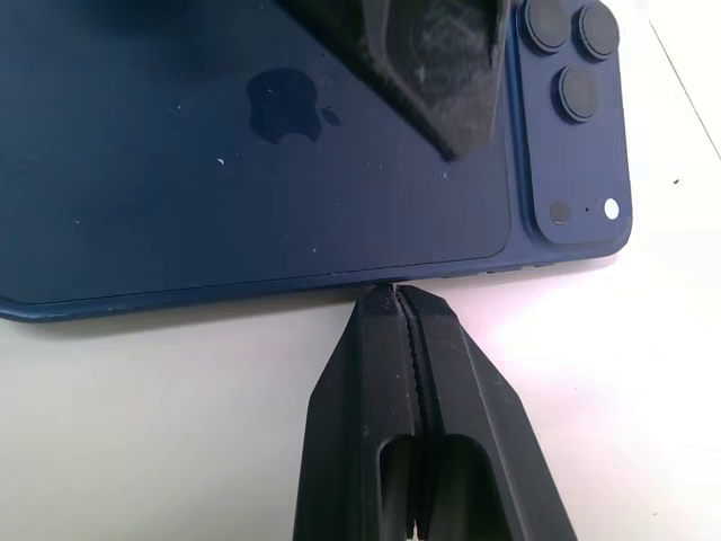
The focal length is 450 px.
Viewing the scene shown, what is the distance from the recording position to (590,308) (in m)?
0.133

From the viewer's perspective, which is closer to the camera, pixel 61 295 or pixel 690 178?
pixel 61 295

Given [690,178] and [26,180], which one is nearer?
[26,180]

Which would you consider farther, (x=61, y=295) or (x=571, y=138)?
(x=571, y=138)

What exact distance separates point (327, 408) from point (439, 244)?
0.052 meters

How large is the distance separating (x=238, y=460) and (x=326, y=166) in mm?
63

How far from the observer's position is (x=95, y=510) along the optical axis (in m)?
0.080

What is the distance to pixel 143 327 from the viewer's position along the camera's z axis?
3.42 inches

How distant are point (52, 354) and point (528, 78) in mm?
128

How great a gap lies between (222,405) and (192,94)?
6.3cm

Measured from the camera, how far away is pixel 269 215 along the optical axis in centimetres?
9.0

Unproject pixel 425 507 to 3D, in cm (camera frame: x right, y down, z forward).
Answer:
(1.0, 3.3, 6.1)

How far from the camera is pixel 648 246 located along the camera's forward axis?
5.91 inches

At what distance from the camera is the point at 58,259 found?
78 millimetres

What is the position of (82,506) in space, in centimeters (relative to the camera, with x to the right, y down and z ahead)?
(-4.9, 4.3, 8.0)

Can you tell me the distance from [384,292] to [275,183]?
0.032 m

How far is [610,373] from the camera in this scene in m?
0.127

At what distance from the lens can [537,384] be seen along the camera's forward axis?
11.7 centimetres

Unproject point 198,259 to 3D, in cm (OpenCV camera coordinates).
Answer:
(-3.0, -0.2, 8.5)

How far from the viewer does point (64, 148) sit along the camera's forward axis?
8.1 centimetres

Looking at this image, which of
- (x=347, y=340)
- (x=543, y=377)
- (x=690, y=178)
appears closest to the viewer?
(x=347, y=340)

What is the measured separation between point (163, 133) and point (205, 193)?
0.014m

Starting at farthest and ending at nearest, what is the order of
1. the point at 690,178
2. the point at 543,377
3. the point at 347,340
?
the point at 690,178 → the point at 543,377 → the point at 347,340
